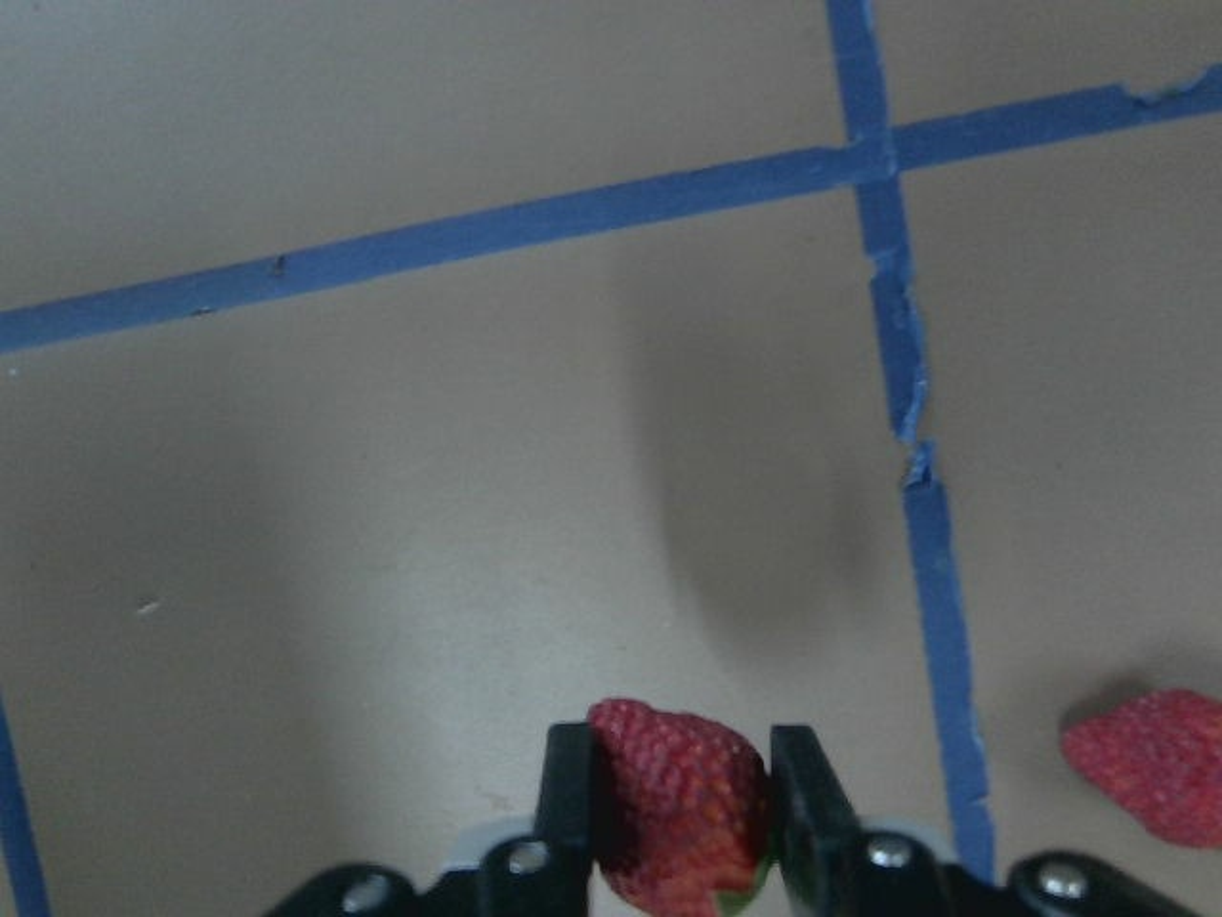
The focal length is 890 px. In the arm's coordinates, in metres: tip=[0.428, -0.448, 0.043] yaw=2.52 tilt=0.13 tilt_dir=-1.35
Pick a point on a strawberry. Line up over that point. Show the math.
Strawberry: pixel (1152, 753)
Where the gripper would land: (680, 780)
Gap right in the picture: about 0.093 m
Gap up in the picture: about -0.002 m
Picture right, in the arm's axes = (cos(yaw), sin(yaw)) = (cos(2.52), sin(2.52)) = (-0.813, 0.582)
Picture up, in the arm's axes = (-sin(yaw), cos(yaw)) = (-0.582, -0.813)
Move = gap right * picture right + gap up * picture up = 0.093 * (-0.813, 0.582) + (-0.002) * (-0.582, -0.813) = (-0.074, 0.056) m
Target = tip + move = (0.428, -0.448) + (-0.074, 0.056) = (0.354, -0.392) m
Length of the move = sqrt((-0.074)^2 + 0.056^2) = 0.093 m
Already lined up (within 0.02 m)? 0.093 >= 0.02, so no
